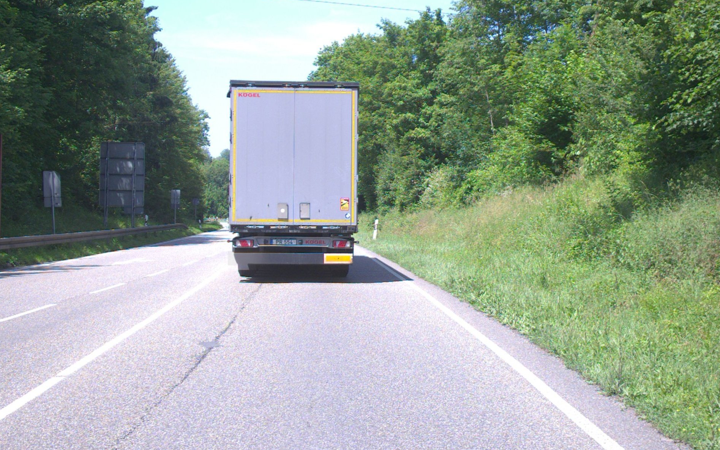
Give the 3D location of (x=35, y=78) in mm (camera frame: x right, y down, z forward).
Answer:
(-11484, -5173, 46076)

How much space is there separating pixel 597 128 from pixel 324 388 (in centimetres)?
2670

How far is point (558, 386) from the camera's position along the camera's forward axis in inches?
430

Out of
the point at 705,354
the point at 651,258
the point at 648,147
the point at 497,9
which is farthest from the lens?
the point at 497,9

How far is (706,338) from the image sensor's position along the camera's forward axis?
13.5 metres

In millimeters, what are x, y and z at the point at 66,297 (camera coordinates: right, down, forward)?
(-4851, 1193, 21510)

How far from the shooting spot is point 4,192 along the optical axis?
41.5m

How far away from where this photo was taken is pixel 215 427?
29.0ft

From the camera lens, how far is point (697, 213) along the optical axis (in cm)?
1908

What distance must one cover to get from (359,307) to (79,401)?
9.76 m

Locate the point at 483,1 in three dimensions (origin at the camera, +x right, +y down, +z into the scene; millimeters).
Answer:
(6165, -11047, 64655)

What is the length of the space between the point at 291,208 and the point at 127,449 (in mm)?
16912

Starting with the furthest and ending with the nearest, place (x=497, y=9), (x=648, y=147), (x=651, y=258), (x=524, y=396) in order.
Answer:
(x=497, y=9)
(x=648, y=147)
(x=651, y=258)
(x=524, y=396)

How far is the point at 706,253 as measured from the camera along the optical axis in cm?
1767

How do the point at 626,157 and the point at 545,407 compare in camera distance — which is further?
the point at 626,157

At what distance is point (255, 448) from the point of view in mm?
8049

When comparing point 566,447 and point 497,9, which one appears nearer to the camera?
point 566,447

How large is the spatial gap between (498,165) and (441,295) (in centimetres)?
3466

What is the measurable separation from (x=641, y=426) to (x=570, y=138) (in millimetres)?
30771

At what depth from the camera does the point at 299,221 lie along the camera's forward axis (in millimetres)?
25222

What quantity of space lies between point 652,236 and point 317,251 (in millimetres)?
8870

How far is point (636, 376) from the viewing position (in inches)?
422

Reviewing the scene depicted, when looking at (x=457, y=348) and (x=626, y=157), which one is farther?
(x=626, y=157)
